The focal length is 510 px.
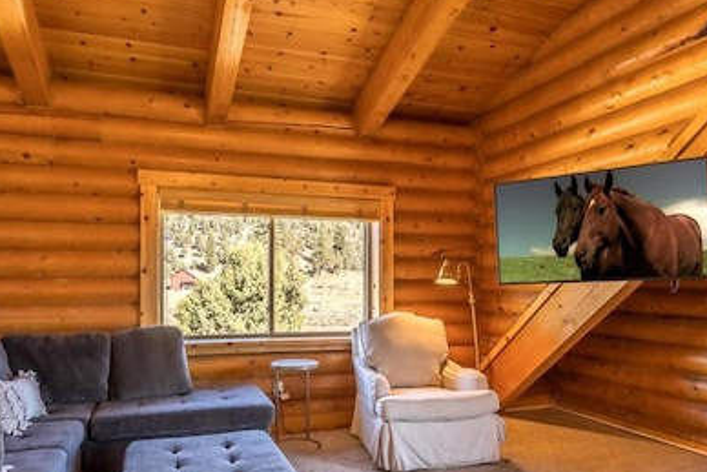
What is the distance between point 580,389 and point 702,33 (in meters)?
2.99

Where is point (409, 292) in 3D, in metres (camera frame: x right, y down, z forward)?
(0.48, 0.53, 4.77)

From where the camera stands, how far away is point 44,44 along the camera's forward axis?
135 inches

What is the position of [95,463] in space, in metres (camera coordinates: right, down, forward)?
(-1.55, 1.37, 2.82)

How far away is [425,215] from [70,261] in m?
3.11

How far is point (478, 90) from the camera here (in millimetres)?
4727

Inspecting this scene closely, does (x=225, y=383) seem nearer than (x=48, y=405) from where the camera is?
No

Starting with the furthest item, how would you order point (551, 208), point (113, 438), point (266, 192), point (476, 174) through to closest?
point (476, 174), point (266, 192), point (551, 208), point (113, 438)

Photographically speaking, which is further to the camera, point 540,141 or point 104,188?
point 540,141

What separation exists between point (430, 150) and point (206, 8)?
2390mm

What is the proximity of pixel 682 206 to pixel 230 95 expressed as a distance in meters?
2.98

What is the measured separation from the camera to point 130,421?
2.85 m

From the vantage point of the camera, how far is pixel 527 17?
4.08 meters

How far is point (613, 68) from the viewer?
379cm

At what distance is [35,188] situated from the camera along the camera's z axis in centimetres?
356

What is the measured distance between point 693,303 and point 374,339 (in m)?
2.25

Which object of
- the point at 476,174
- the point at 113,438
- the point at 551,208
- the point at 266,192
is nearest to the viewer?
the point at 113,438

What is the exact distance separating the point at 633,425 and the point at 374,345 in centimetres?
220

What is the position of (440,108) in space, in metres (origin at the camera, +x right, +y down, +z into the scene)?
(0.76, -1.17, 4.86)

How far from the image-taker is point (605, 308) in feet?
11.7

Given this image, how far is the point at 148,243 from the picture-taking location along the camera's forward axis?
3.82m

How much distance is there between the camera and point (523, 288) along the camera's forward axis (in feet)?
15.0

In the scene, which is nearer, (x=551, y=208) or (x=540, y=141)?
(x=551, y=208)
